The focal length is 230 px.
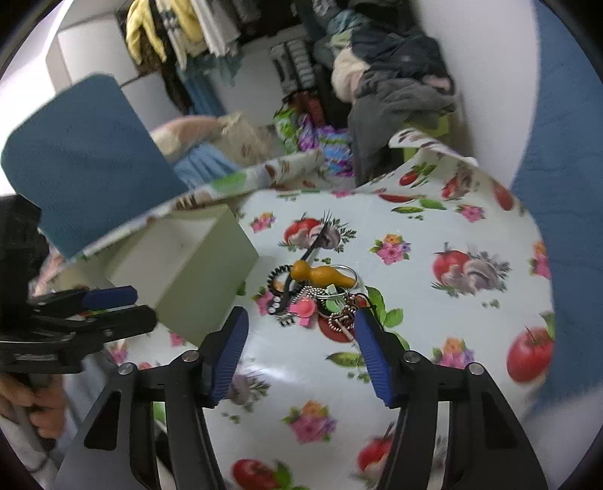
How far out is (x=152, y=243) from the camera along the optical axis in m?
0.420

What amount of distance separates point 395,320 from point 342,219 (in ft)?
0.631

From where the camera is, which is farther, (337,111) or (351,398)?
(337,111)

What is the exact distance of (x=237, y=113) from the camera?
31.88 inches

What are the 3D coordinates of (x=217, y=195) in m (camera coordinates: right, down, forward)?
(-0.175, -0.120, 0.461)

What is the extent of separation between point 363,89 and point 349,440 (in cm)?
86.8

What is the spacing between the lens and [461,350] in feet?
0.643

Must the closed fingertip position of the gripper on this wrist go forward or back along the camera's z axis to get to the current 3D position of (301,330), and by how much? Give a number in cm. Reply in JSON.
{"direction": "forward", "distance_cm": 14.3}

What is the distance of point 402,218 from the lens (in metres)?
0.343

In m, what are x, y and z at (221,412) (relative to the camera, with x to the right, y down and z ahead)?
(-0.099, 0.203, 0.230)

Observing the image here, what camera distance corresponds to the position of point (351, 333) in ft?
0.824

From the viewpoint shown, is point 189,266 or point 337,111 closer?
point 189,266

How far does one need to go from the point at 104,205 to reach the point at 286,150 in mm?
1292

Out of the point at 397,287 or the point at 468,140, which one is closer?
the point at 397,287

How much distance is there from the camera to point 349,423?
0.188m

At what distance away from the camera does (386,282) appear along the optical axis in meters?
0.285

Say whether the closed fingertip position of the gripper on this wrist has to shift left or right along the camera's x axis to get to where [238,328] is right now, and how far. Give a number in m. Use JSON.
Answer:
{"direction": "left", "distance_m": 0.029}

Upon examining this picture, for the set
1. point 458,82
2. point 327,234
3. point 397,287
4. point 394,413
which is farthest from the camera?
point 458,82

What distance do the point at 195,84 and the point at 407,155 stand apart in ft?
7.719

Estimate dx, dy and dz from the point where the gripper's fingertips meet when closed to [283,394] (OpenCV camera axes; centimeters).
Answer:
(-1.9, 12.4, 9.6)

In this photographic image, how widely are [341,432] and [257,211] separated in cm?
41.7

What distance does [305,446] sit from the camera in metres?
0.188

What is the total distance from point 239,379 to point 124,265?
32.2 centimetres

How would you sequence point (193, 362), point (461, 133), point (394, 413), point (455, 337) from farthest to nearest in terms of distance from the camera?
point (461, 133) > point (455, 337) > point (394, 413) > point (193, 362)

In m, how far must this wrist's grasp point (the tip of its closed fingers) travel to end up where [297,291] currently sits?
0.181

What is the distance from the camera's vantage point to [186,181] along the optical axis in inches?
21.77

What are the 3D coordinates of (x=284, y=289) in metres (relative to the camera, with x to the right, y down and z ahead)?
(-0.020, 0.051, 0.306)
